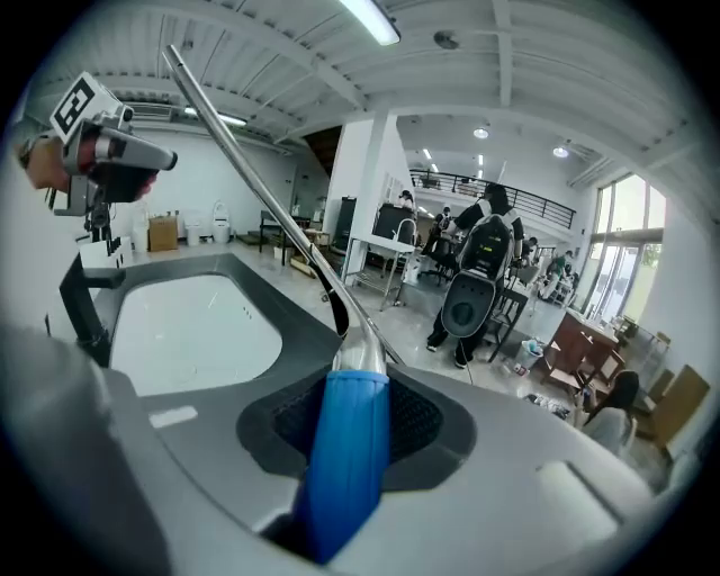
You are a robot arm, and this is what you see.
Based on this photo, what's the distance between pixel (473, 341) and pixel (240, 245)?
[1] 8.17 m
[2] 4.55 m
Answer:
[2] 4.55 m
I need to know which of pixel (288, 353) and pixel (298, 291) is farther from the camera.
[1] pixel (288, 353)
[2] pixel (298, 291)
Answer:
[2] pixel (298, 291)
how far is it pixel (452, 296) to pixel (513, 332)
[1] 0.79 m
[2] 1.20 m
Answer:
[2] 1.20 m
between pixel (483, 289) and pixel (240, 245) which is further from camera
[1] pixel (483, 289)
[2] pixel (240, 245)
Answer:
[2] pixel (240, 245)
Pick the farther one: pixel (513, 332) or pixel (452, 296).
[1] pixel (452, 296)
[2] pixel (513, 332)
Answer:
[2] pixel (513, 332)
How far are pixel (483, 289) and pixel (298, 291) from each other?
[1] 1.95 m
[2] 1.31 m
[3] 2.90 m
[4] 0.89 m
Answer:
[1] 1.95 m
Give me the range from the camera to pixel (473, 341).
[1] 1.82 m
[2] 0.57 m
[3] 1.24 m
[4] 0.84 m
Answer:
[3] 1.24 m
